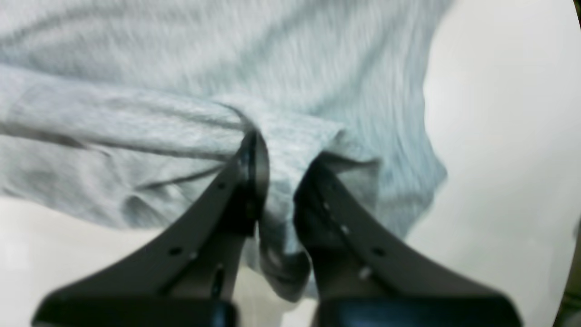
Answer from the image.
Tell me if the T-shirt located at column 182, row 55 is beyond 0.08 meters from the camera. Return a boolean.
true
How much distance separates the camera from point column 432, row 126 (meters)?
0.186 meters
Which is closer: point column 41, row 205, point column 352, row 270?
point column 352, row 270
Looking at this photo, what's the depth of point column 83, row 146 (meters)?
0.131 meters
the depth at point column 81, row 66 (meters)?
0.133 meters
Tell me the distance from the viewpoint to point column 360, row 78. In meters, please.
0.160 meters
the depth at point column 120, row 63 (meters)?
0.136 meters
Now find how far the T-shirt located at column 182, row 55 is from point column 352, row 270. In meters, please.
0.139 meters
